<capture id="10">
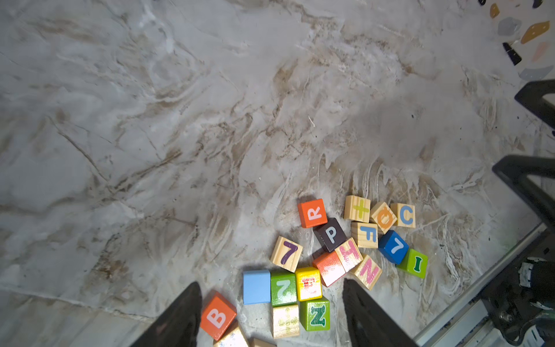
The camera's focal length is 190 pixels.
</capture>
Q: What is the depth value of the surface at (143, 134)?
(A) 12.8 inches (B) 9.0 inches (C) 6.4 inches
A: B
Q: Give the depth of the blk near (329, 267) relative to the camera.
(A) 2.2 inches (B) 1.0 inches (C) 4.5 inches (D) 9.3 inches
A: D
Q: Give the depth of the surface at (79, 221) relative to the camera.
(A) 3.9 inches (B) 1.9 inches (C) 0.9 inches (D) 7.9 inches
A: D
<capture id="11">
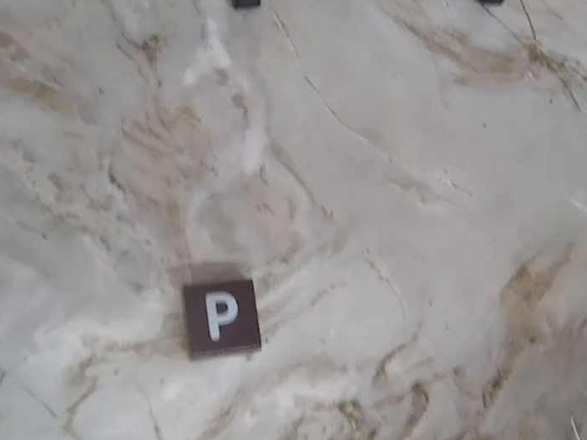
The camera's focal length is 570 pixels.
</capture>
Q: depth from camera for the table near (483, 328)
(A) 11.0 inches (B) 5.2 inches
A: A
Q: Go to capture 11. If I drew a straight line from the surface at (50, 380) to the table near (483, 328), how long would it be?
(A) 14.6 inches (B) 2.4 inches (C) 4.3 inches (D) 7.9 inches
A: D
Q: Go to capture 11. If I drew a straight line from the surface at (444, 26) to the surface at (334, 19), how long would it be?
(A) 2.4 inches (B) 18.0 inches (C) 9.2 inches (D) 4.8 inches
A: A
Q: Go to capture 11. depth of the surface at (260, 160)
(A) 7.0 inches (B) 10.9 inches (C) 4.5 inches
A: B
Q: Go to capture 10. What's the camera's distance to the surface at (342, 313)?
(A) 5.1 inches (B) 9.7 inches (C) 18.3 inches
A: B
